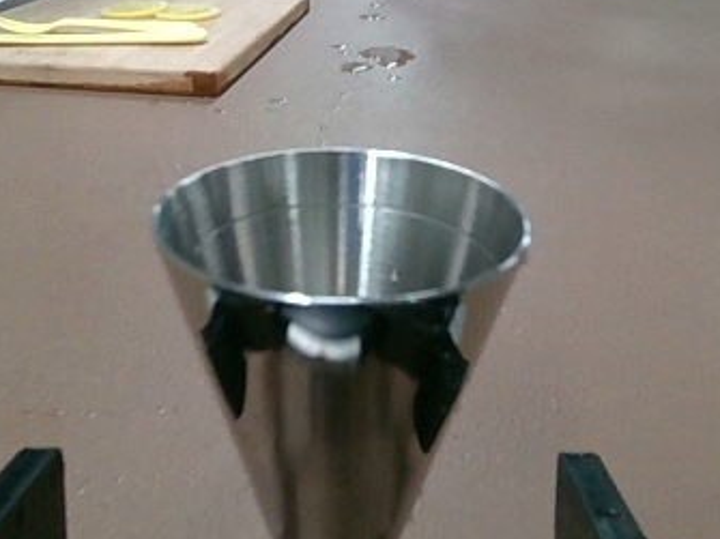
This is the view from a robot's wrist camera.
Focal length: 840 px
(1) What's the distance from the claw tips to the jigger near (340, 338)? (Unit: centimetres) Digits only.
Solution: 8.7
